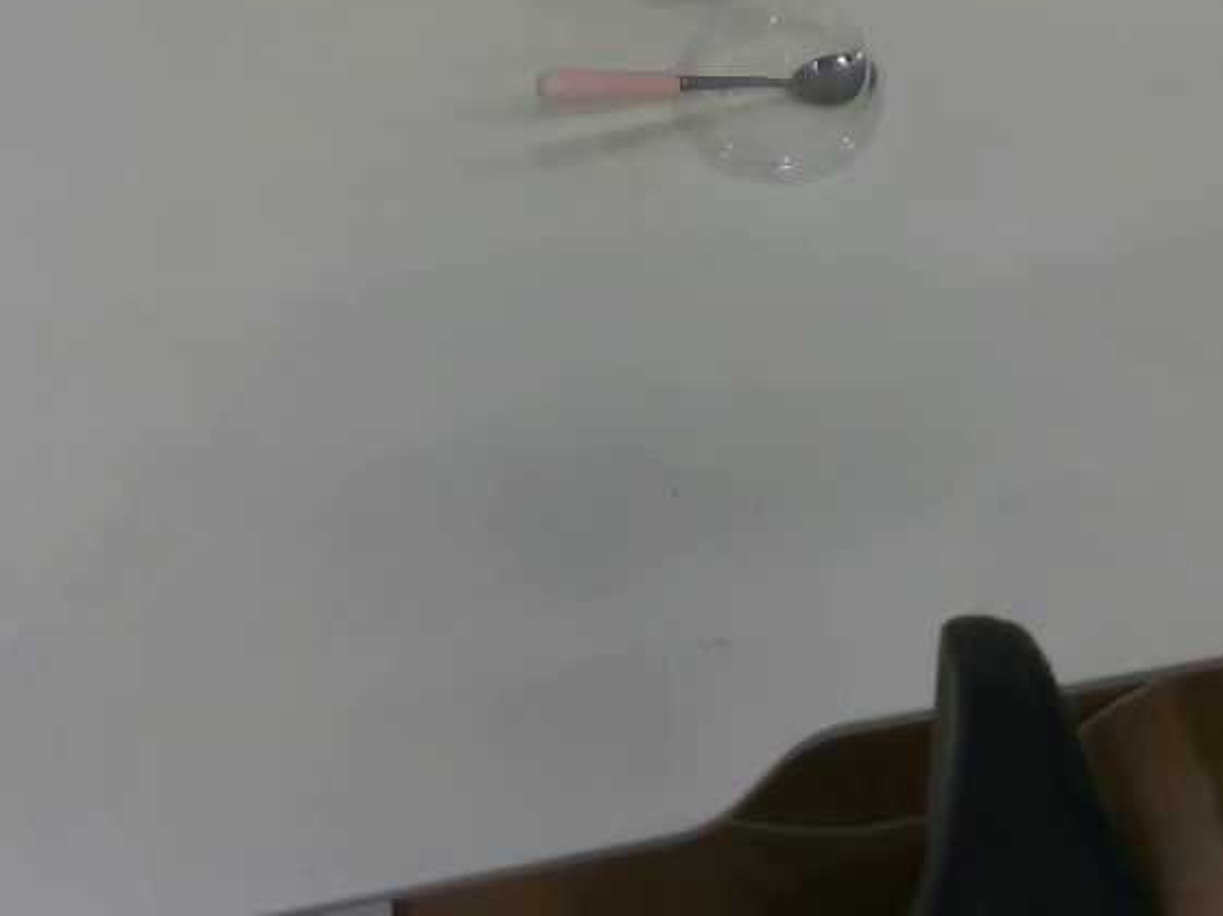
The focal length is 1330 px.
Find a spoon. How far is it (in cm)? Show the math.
Pixel: (825, 81)
Edge pixels: (539, 95), (874, 77)
Apparent size = sqrt((874 - 539)^2 + (95 - 77)^2) = 335 px
True size: about 14.4 cm
Distance = focal length * true size / apparent size = 1330 * 14.4 / 335 = 57.2 cm
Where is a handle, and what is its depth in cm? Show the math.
Pixel: (559, 86)
Edge pixels: (537, 86), (679, 86)
Apparent size = 679 - 537 = 142 px
True size: about 6.1 cm
Distance = focal length * true size / apparent size = 1330 * 6.1 / 142 = 57.1 cm
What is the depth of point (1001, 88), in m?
0.575
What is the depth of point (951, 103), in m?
0.572
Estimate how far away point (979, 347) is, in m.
0.523
